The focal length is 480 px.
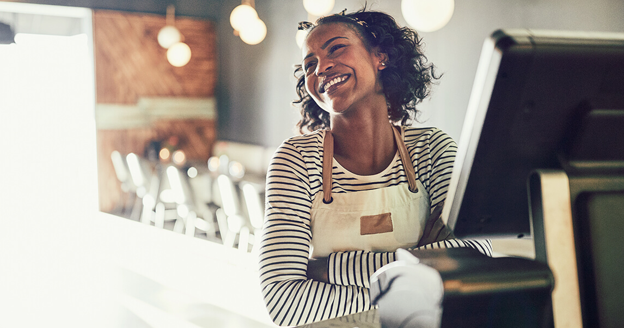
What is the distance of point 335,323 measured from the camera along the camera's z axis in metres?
1.01

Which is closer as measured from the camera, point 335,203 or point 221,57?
point 335,203

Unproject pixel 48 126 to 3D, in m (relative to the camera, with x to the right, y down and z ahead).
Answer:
(-4.66, -0.66, 8.60)

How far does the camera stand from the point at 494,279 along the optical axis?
63 centimetres

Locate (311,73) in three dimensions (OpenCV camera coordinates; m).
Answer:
(0.00, -0.24, 1.26)

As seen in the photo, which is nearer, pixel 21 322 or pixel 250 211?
pixel 21 322

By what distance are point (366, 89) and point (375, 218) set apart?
338 millimetres

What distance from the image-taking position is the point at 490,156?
0.67 m

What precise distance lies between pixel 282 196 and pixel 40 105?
8.78m

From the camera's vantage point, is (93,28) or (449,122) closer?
(449,122)

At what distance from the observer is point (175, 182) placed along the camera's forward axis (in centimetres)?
551

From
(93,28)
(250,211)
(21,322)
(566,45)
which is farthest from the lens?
(93,28)

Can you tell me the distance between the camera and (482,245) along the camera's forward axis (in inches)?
48.5

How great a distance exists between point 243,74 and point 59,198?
4.06 meters

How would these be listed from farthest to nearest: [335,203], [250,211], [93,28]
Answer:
1. [93,28]
2. [250,211]
3. [335,203]

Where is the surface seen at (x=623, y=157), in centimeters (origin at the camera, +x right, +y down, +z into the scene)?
(45, -1, 70)

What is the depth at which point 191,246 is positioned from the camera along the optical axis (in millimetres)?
5392

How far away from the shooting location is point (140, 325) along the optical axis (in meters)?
3.33

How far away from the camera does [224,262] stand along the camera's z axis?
4.76m

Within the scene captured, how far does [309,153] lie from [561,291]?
685 millimetres

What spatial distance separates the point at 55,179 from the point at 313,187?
9.01m

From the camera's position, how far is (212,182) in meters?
5.23

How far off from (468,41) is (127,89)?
520cm
